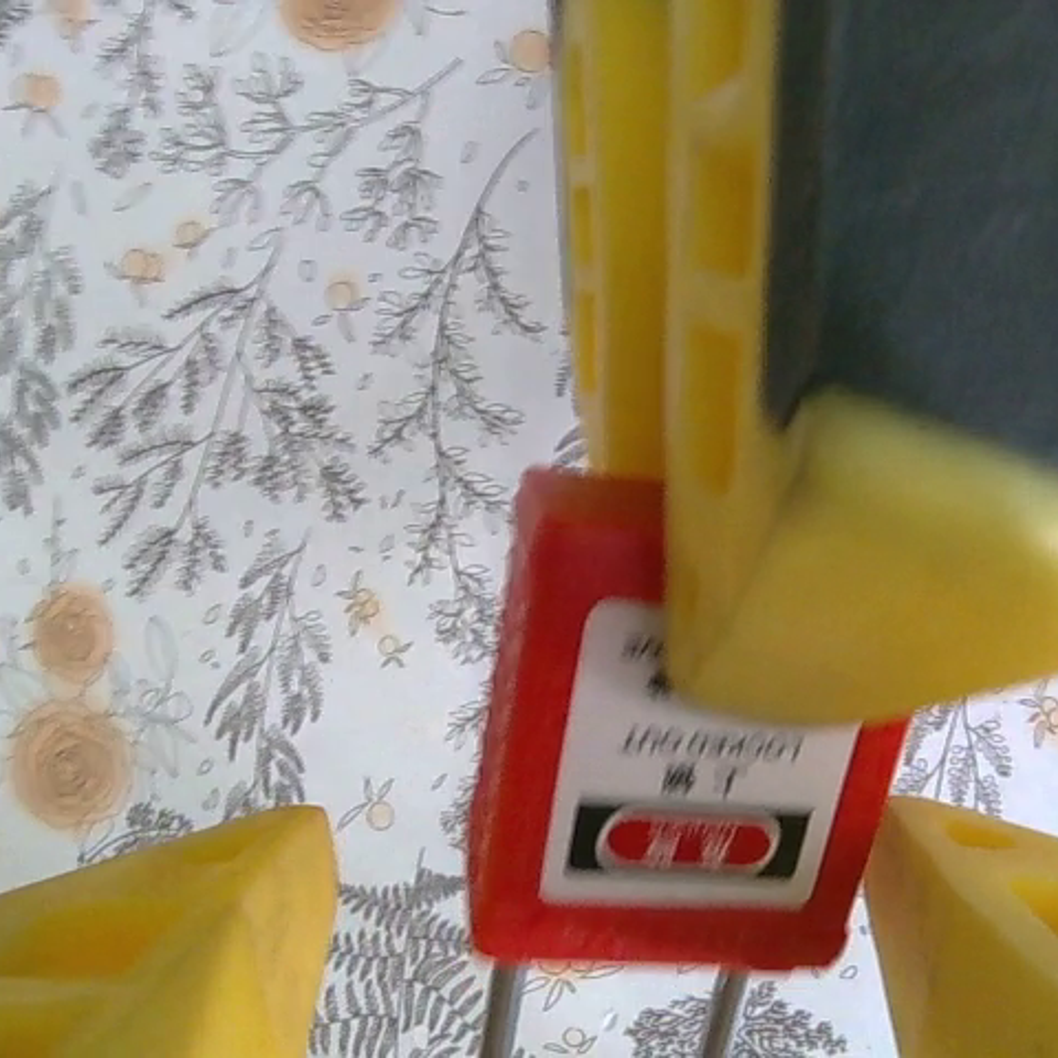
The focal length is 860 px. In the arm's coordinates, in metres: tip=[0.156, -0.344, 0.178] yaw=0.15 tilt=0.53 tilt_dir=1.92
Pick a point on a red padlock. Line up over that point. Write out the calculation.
Red padlock: pixel (646, 827)
Where the gripper would land: (594, 844)
Offset right in the image ≈ 0.006 m
Offset up in the image ≈ 0.007 m
Image right, in the arm's axes = (cos(yaw), sin(yaw)) = (cos(0.15), sin(0.15)) = (0.989, 0.149)
Image up, in the arm's axes = (-sin(yaw), cos(yaw)) = (-0.149, 0.989)
Move = offset right · image right + offset up · image up = 0.006 · (0.989, 0.149) + 0.007 · (-0.149, 0.989) = (0.005, 0.008) m
New position = tip + move = (0.156, -0.344) + (0.005, 0.008) = (0.161, -0.336) m
Length of the move = √(0.005² + 0.008²) = 0.009 m
Lined up already (within 0.02 m)? 0.009 < 0.02, so yes
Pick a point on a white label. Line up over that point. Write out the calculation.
White label: pixel (686, 805)
Where the gripper would land: (594, 844)
Offset right in the image ≈ 0.010 m
Offset up in the image ≈ 0.009 m
Image right, in the arm's axes = (cos(yaw), sin(yaw)) = (cos(0.15), sin(0.15)) = (0.989, 0.149)
Image up, in the arm's axes = (-sin(yaw), cos(yaw)) = (-0.149, 0.989)
Move = offset right · image right + offset up · image up = 0.010 · (0.989, 0.149) + 0.009 · (-0.149, 0.989) = (0.009, 0.010) m
New position = tip + move = (0.156, -0.344) + (0.009, 0.010) = (0.165, -0.334) m
Length of the move = √(0.009² + 0.010²) = 0.013 m
Lined up already (within 0.02 m)? 0.013 < 0.02, so yes
